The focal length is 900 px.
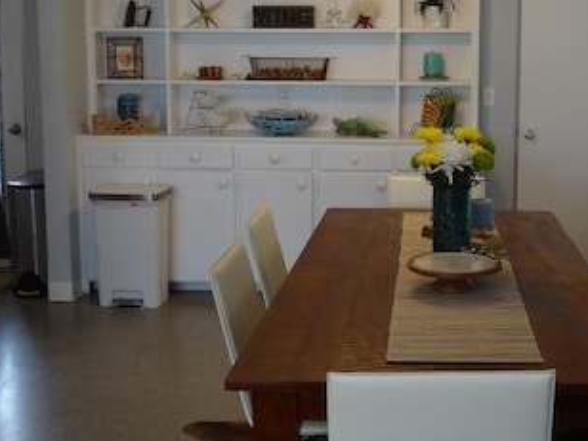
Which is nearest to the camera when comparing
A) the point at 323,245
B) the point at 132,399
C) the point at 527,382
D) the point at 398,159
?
the point at 527,382

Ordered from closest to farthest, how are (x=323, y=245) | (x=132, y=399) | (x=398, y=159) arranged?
(x=323, y=245) → (x=132, y=399) → (x=398, y=159)

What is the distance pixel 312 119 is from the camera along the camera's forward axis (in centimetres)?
531

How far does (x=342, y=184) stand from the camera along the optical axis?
16.8 ft

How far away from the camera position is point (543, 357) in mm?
2082

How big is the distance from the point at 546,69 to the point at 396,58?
2.94 feet

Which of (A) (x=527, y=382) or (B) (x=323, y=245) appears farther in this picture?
(B) (x=323, y=245)

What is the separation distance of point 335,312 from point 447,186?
1.93 feet

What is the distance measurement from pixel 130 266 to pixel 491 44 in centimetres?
243

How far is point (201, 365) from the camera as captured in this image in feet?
14.1

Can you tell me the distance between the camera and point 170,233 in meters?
5.36

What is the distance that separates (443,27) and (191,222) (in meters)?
1.86

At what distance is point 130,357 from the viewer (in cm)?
446

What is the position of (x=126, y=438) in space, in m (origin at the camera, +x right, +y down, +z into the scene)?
(-0.62, 0.82, 3.59)

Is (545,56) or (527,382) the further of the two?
(545,56)

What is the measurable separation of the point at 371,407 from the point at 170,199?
3638 millimetres

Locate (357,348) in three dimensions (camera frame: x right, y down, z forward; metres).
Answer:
(0.16, 0.31, 2.20)

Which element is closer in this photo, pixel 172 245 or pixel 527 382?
pixel 527 382

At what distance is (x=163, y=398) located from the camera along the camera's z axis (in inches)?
156

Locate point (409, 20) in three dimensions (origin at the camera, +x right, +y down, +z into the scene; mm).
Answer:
(692, -1206, 5310)

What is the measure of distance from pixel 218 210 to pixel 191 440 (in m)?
1.97

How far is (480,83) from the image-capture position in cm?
515

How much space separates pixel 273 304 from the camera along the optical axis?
256 centimetres
